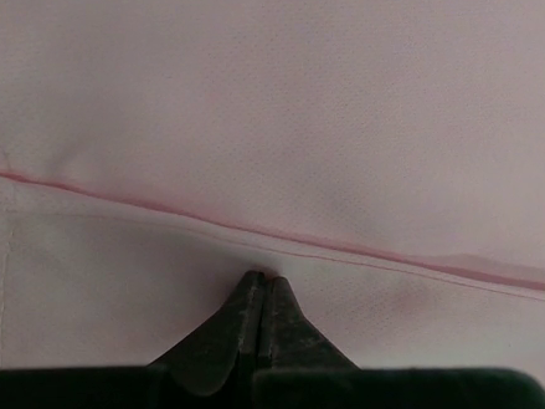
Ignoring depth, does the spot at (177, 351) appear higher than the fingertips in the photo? no
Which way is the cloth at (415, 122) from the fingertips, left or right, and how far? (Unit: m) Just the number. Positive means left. -0.043
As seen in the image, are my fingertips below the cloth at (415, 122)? yes
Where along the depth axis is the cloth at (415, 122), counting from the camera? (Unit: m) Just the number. 0.141
